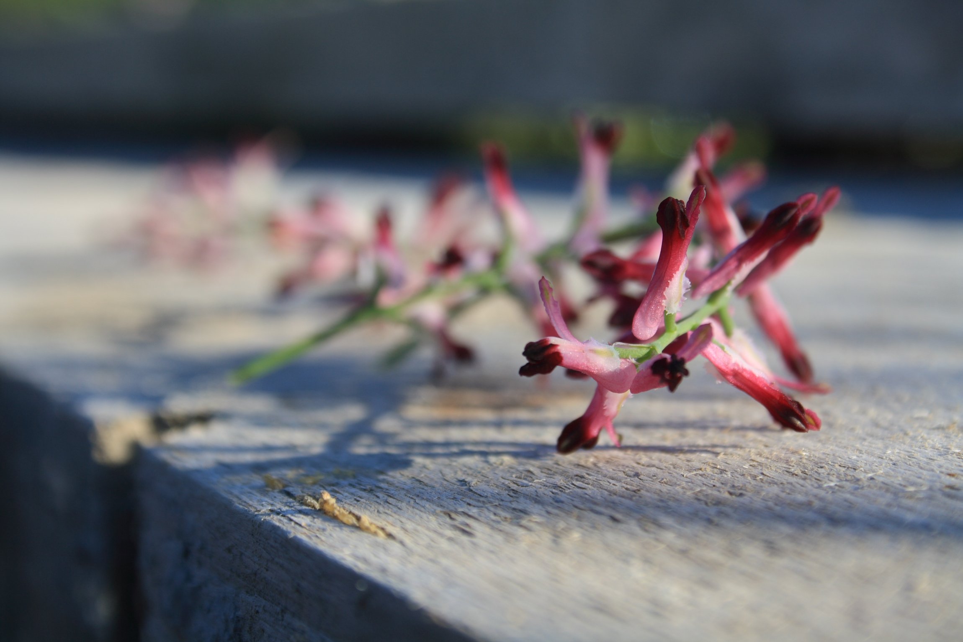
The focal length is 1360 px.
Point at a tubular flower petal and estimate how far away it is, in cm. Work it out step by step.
Pixel: (668, 264)
Edge pixels: (647, 339), (695, 189)
Span in pixels = sqrt((695 - 647)^2 + (339 - 189)^2) = 157 px
Physical span ≈ 1.1 cm
Distance = focal length * physical span / span in pixels = 1360 * 1.1 / 157 = 9.5 cm
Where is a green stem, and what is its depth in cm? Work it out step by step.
Pixel: (361, 318)
Edge pixels: (230, 375), (500, 268)
Span in pixels = sqrt((500 - 230)^2 + (375 - 268)^2) = 290 px
Physical span ≈ 2.6 cm
Distance = focal length * physical span / span in pixels = 1360 * 2.6 / 290 = 12.2 cm
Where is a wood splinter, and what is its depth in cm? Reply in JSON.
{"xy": [343, 514], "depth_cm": 9.6}
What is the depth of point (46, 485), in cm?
12.5
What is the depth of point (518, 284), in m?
0.12
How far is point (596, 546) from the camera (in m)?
0.09
